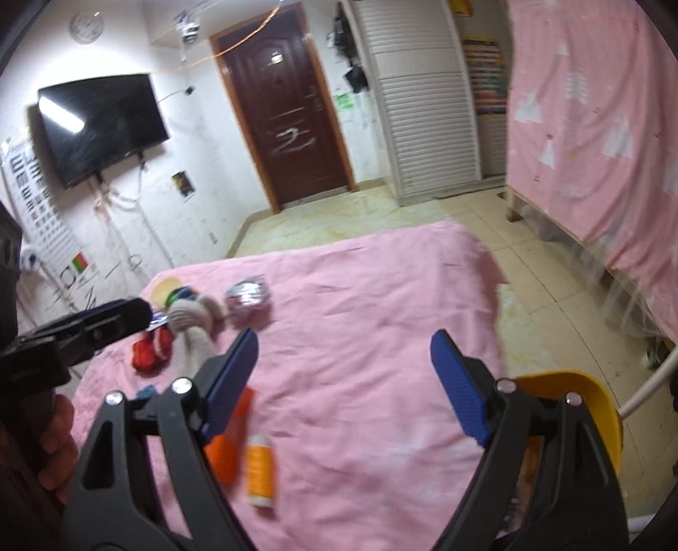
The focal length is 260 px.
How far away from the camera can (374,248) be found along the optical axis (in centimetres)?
32.3

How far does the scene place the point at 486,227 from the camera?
1.538 m

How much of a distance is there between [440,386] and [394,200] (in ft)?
7.131

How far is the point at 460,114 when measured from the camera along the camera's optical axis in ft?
5.121

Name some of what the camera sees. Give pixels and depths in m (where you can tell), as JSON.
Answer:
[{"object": "yellow bin", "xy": [587, 395]}, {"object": "orange box", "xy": [231, 442], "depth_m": 0.160}, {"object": "crumpled foil wrapper ball", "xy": [250, 300], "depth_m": 0.279}, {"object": "small orange bottle", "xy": [259, 468], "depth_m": 0.142}]

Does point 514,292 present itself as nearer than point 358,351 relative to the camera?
No

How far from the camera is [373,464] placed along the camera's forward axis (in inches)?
5.22

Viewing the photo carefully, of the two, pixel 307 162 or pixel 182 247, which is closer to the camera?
pixel 182 247

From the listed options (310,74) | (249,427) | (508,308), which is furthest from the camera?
(310,74)

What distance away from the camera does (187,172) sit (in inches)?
65.28

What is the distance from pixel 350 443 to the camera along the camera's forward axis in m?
0.152

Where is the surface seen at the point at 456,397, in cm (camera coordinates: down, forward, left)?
(4.5, 8.2, -4.3)

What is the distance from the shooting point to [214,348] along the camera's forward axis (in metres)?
0.249

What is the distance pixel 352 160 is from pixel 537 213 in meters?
1.759

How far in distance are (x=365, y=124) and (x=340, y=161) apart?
0.444m

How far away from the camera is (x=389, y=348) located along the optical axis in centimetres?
21.1

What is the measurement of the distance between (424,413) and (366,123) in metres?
2.495

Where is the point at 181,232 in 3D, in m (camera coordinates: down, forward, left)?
(-0.282, 1.516, 1.058)
